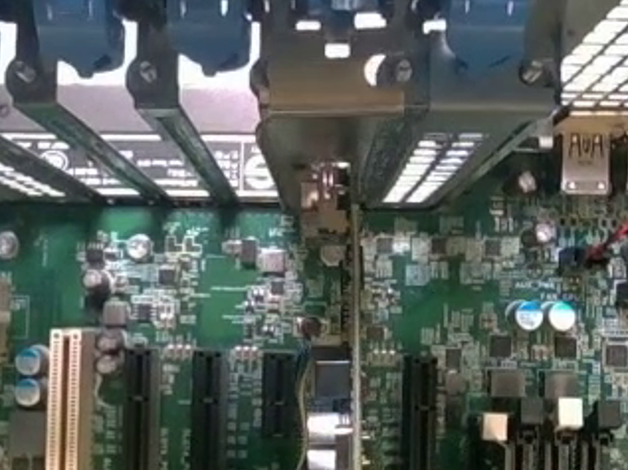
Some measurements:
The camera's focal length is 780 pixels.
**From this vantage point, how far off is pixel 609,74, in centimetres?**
17.4 cm.

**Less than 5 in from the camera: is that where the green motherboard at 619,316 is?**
No.

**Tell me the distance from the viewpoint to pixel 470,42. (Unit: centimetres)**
11.7 cm.

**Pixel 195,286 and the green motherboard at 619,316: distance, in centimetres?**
12.5 cm.

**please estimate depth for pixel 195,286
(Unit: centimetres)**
23.2 cm.

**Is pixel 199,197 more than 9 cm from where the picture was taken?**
Yes.

